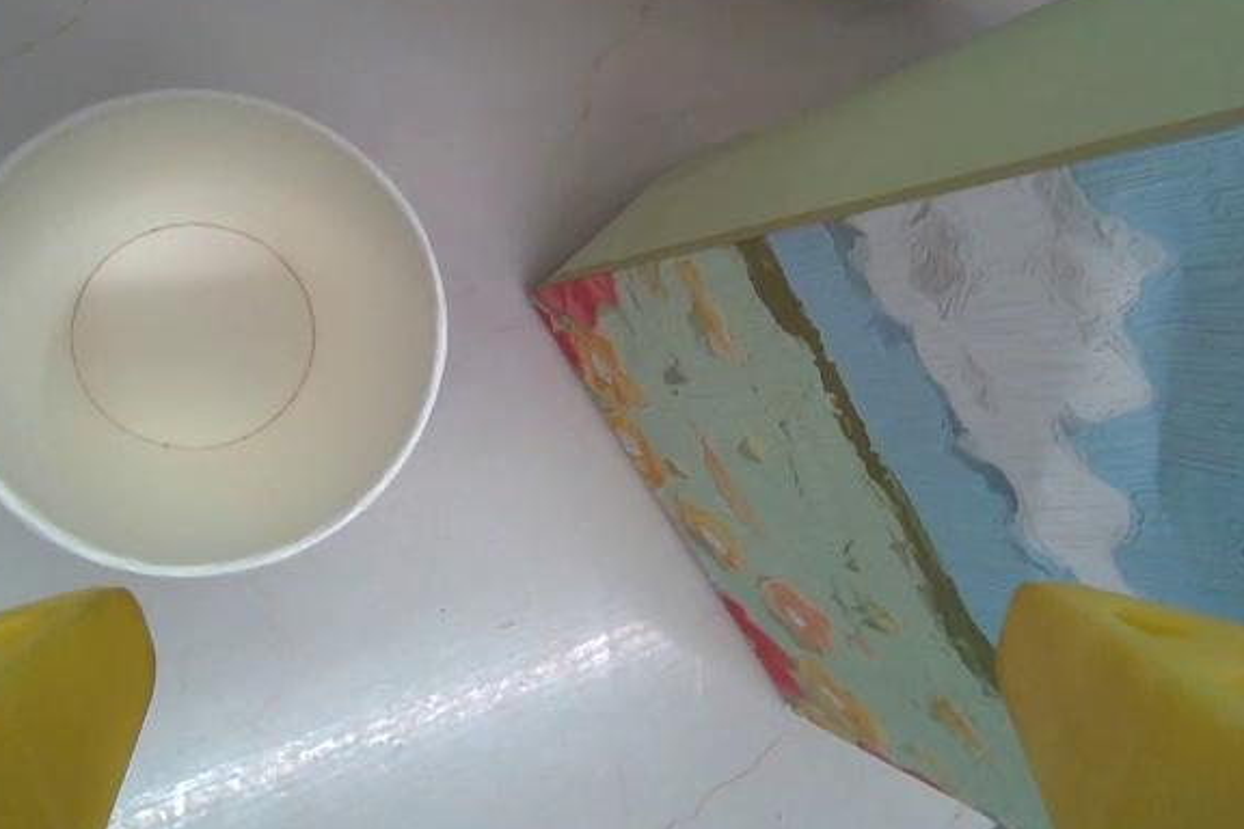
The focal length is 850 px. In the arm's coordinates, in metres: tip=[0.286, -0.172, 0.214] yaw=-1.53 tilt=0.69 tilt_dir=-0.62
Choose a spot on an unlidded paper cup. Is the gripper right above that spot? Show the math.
Unlidded paper cup: at (191, 314)
Spot straight below the gripper: (293, 470)
Offset right in the image ≈ -0.032 m
Offset up in the image ≈ 0.047 m
Image right, in the arm's axes = (cos(yaw), sin(yaw)) = (cos(-1.53), sin(-1.53)) = (0.041, -0.999)
Image up, in the arm's axes = (-sin(yaw), cos(yaw)) = (0.999, 0.041)
Move = offset right × image right + offset up × image up = -0.032 × (0.041, -0.999) + 0.047 × (0.999, 0.041) = (0.046, 0.034) m
Goal = tip + move = (0.286, -0.172) + (0.046, 0.034) = (0.332, -0.138) m
Distance to move = √(0.046² + 0.034²) = 0.057 m
Lined up (within 0.02 m)? 0.057 ≥ 0.02, so no
